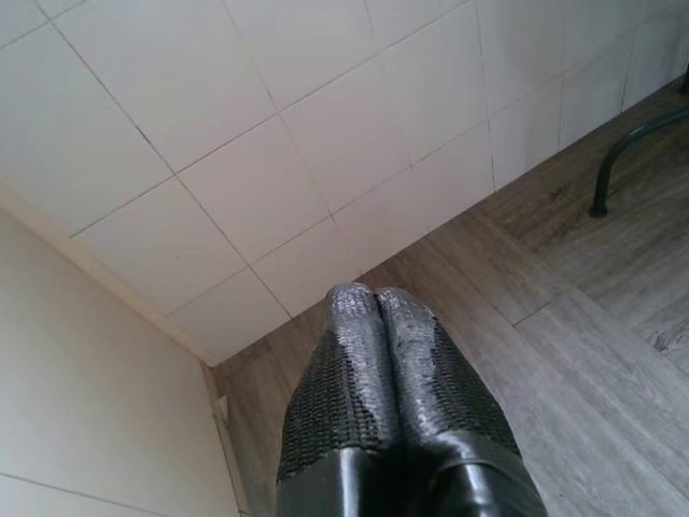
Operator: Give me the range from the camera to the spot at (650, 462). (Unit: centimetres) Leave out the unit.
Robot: 64.1
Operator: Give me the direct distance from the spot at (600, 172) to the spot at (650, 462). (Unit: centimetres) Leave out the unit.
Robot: 54.1
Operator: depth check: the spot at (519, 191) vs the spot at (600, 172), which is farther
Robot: spot at (519, 191)
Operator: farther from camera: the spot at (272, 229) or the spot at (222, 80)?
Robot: spot at (272, 229)
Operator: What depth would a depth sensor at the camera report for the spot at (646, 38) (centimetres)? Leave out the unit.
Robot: 98.4
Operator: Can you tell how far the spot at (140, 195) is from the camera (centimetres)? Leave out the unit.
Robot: 69.1
